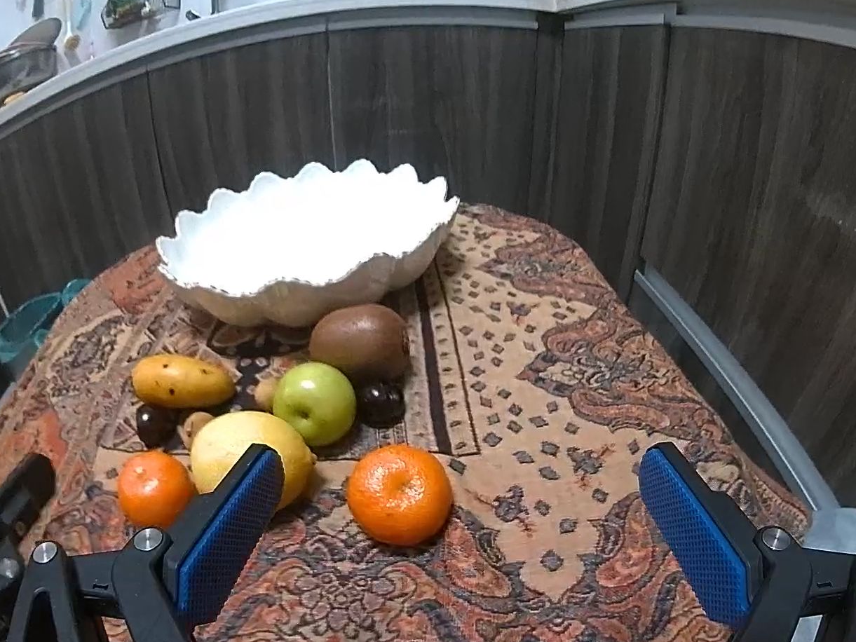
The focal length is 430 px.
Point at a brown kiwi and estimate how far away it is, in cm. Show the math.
Position in the image: (362, 341)
Edge pixels: (357, 305), (360, 381)
Size in pixels = sqrt((360 - 357)^2 + (381 - 305)^2) = 76 px
Actual size: about 4.6 cm
Distance from the camera = focal length * actual size / size in pixels = 430 * 4.6 / 76 = 26.0 cm
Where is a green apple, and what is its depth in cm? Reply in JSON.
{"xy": [315, 399], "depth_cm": 21.7}
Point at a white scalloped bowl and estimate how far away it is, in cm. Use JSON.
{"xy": [304, 247], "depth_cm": 43.4}
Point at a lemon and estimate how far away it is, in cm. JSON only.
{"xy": [226, 436], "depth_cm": 17.5}
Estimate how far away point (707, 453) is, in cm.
21.1
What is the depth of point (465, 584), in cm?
16.4
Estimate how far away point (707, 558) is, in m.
0.067
